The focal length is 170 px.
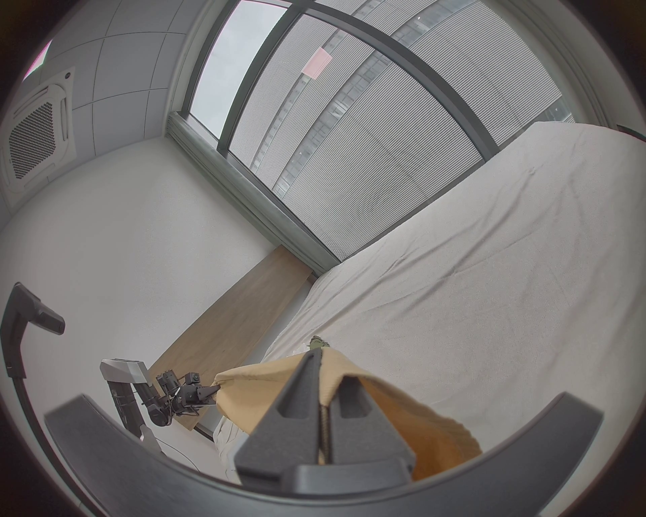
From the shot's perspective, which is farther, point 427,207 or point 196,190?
point 196,190

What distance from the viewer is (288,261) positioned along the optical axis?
4.995ft

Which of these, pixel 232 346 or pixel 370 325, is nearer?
pixel 370 325

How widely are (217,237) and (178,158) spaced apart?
1.093 m

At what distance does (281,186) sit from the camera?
1.423 meters

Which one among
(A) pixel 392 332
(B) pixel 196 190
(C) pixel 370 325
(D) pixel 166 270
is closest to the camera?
(A) pixel 392 332

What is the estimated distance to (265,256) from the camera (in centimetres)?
142.3

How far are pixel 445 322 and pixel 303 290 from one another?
1.251 m

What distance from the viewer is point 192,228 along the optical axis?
1.188 m

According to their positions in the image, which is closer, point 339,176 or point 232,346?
point 232,346

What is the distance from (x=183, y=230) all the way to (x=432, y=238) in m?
1.606

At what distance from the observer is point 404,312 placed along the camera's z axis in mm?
446

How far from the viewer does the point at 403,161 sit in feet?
3.099

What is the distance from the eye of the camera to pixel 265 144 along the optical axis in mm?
1255

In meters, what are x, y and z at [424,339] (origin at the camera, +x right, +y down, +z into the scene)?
(0.227, 0.178, 0.333)

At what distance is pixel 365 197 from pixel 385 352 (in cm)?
104.4

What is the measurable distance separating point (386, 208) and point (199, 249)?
4.647 feet

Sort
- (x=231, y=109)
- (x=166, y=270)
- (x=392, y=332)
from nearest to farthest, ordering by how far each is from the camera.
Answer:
(x=392, y=332)
(x=166, y=270)
(x=231, y=109)

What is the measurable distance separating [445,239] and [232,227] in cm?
153.3

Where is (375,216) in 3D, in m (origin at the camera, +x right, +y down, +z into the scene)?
(0.388, -0.308, 1.219)

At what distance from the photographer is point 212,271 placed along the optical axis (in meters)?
1.144

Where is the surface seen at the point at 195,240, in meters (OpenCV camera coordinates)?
(-0.980, -0.140, 1.166)

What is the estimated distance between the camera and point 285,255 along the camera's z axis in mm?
1539
